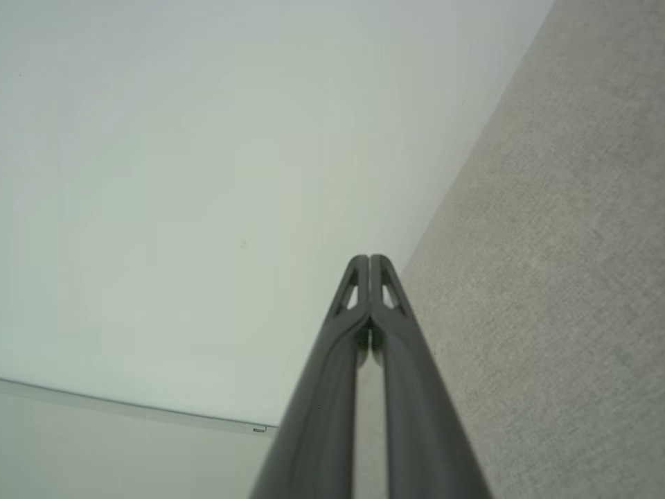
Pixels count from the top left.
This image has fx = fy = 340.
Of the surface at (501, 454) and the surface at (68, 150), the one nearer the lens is the surface at (501, 454).
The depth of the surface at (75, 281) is 751 millimeters.
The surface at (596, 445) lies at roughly 135 millimeters from the camera.
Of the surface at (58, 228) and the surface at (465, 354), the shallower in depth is the surface at (465, 354).
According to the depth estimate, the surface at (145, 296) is 766 millimeters from the camera.
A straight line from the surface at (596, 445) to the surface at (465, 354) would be 111 millimeters long.
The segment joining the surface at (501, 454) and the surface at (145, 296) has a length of 764 millimeters.
